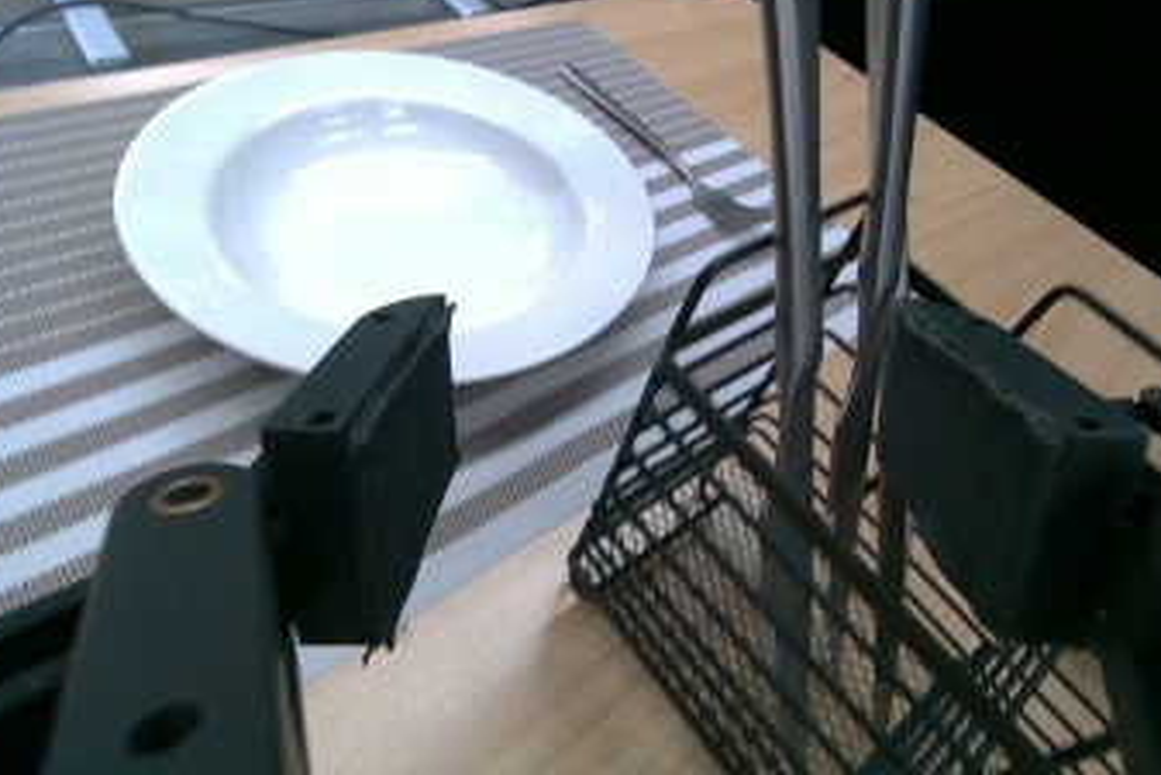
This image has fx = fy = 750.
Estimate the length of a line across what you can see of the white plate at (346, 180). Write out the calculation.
Physical span ≈ 20.6 cm
Edges: (114, 197), (651, 230)
Span in the image = √((651 - 114)² + (230 - 197)²) = 538 px
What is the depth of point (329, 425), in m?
0.072
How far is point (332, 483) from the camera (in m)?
0.073
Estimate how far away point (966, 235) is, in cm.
45.1
